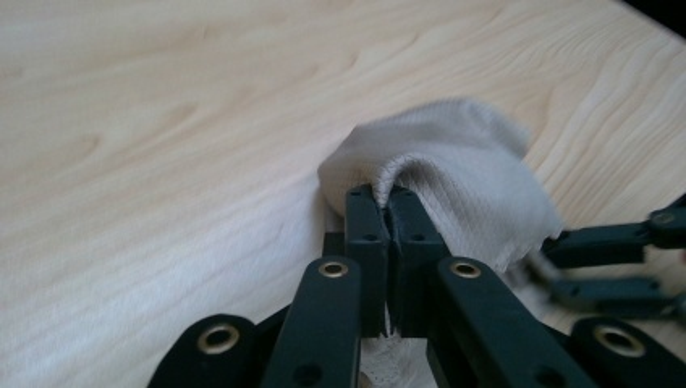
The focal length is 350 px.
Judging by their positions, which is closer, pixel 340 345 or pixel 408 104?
pixel 340 345

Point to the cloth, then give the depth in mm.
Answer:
(461, 173), 137 mm

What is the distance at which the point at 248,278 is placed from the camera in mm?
152

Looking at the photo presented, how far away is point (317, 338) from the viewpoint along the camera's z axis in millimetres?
55

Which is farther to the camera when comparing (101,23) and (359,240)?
(101,23)

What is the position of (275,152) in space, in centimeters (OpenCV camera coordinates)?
(-3.7, -2.3, 19.1)

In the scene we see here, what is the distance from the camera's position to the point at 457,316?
0.061m

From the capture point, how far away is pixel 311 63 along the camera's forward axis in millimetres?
237

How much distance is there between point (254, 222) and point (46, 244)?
85 millimetres

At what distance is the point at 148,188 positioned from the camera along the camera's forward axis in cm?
16.6

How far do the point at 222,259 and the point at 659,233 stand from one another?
190 mm

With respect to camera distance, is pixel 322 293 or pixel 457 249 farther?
pixel 457 249

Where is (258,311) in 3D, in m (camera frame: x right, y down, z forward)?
(-0.035, 0.048, 0.145)

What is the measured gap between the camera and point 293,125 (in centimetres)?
20.4

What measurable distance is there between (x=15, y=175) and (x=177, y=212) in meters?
0.074

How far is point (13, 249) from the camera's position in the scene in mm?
141

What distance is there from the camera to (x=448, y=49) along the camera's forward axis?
0.905ft

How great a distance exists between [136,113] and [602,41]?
396 mm
